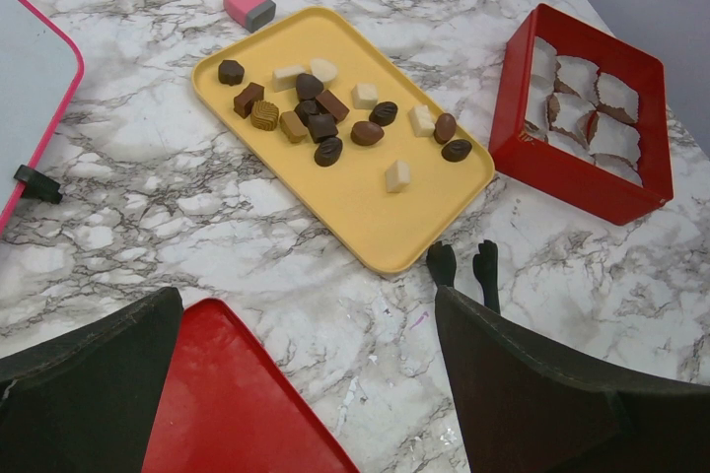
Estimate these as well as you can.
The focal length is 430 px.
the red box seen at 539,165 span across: 22.2 centimetres.
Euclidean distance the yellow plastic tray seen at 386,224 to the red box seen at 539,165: 19.8 centimetres.
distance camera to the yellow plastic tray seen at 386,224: 44.2 centimetres.
